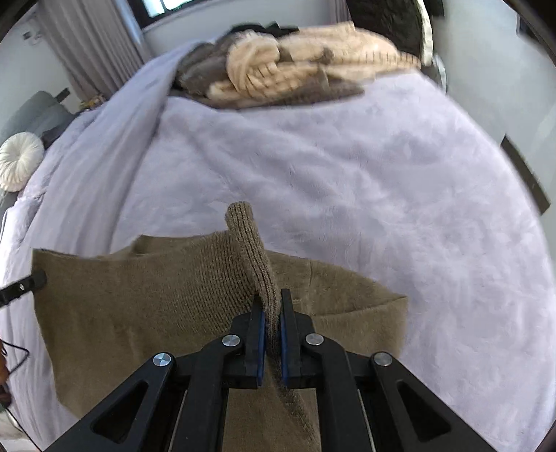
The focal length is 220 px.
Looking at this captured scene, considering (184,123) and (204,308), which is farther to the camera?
(184,123)

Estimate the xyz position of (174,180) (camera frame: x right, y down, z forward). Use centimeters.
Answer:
(-15.7, -7.2, 31.2)

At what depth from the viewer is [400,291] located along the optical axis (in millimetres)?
178

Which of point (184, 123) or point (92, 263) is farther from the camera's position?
point (184, 123)

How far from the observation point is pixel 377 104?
0.327 m

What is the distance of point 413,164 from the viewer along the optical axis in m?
0.238

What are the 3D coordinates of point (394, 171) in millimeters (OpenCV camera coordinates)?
(142, -69, 242)

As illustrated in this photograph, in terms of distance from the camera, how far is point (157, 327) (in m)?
0.136

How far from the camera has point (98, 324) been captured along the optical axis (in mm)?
142

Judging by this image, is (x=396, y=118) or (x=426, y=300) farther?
(x=396, y=118)

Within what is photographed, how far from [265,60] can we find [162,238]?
0.378m

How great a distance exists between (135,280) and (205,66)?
1.690 ft

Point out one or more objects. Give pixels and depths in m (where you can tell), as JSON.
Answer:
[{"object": "round white cushion", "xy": [18, 163]}, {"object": "sweater", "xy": [149, 301], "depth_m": 0.141}, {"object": "ribbed hem", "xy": [250, 246], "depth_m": 0.120}]

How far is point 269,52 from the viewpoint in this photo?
353 millimetres

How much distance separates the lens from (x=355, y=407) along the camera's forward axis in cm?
4.3

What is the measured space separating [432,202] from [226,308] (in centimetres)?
23.7

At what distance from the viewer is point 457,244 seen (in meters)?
0.179

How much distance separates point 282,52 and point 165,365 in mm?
519
